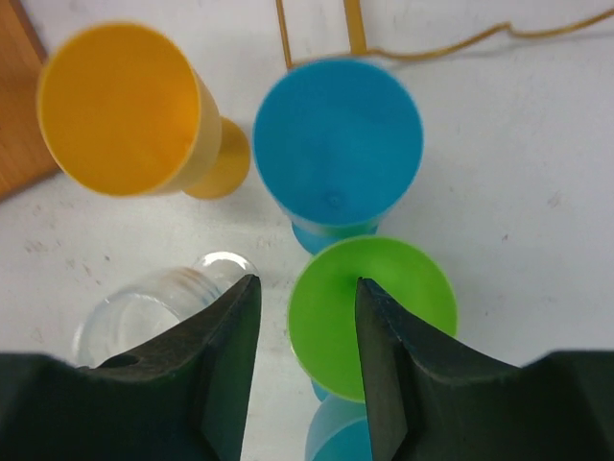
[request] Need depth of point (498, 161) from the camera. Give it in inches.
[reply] 14.3 in
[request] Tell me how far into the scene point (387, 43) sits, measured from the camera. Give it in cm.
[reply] 36.1 cm
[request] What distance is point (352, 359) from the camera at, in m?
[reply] 0.211 m
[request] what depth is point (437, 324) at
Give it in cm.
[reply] 21.0 cm
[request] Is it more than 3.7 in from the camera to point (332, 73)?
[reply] yes
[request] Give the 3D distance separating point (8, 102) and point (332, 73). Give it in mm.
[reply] 300 mm
